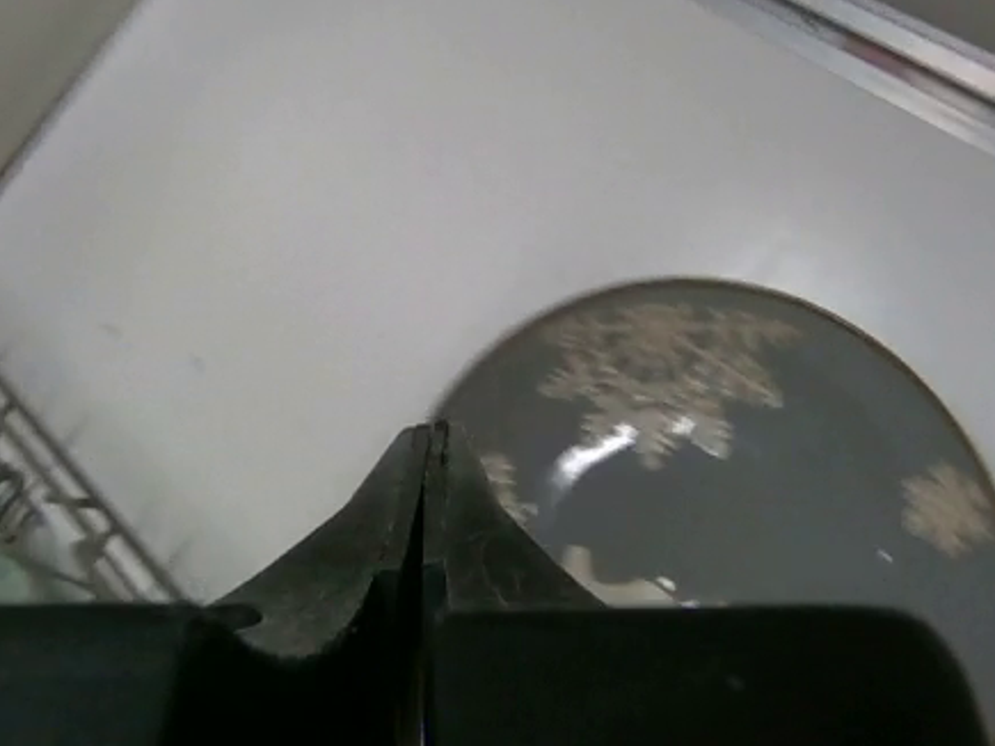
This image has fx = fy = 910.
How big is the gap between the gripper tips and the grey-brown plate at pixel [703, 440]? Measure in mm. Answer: 195
